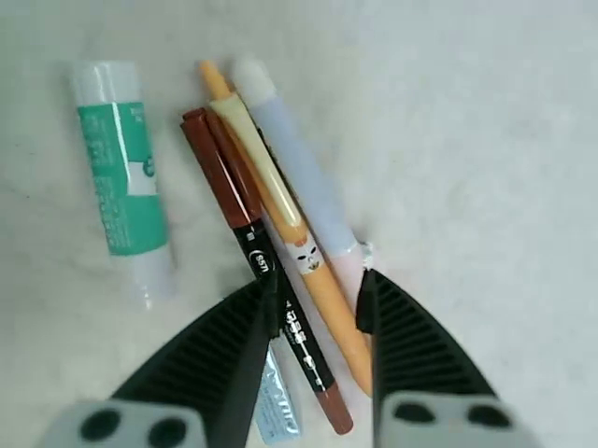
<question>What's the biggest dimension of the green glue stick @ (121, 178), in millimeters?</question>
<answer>84 mm</answer>
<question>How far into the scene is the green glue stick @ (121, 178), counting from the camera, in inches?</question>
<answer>5.4 in</answer>
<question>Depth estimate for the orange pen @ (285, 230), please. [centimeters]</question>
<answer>15.1 cm</answer>
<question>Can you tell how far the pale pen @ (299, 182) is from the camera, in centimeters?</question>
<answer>15.5 cm</answer>
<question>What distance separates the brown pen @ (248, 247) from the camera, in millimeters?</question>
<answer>154 mm</answer>
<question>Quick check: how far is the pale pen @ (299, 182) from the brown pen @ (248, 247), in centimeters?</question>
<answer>3.1 cm</answer>
